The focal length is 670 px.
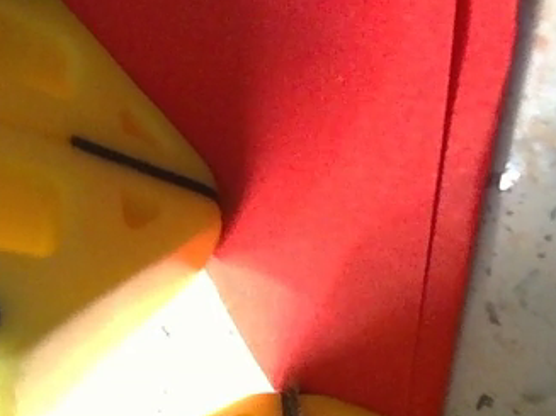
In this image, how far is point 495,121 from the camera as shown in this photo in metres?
0.059

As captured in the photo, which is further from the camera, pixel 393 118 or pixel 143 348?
pixel 143 348

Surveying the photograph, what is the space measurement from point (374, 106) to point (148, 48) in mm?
32

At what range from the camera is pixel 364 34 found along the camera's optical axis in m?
0.062

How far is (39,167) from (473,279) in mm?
45

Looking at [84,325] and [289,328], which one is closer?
[84,325]

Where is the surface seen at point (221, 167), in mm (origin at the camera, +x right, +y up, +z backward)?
(-7, 5, -83)

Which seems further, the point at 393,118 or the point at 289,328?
the point at 289,328

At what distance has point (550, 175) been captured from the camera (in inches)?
2.30

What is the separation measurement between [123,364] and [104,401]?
0.017m

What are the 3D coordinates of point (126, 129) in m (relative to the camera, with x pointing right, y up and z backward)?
(-0.018, 0.009, -0.080)

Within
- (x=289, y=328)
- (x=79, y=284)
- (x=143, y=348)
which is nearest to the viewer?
(x=79, y=284)

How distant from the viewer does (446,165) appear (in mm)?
63

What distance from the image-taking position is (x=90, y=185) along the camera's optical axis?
0.229 feet

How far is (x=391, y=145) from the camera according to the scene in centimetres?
6.5

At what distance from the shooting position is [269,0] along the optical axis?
67 millimetres

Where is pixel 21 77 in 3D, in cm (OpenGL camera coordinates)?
(-3.1, 1.6, -8.0)

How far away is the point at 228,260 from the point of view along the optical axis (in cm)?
8.9

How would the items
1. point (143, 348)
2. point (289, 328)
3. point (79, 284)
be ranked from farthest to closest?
1. point (143, 348)
2. point (289, 328)
3. point (79, 284)

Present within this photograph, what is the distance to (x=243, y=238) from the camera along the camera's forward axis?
85 millimetres
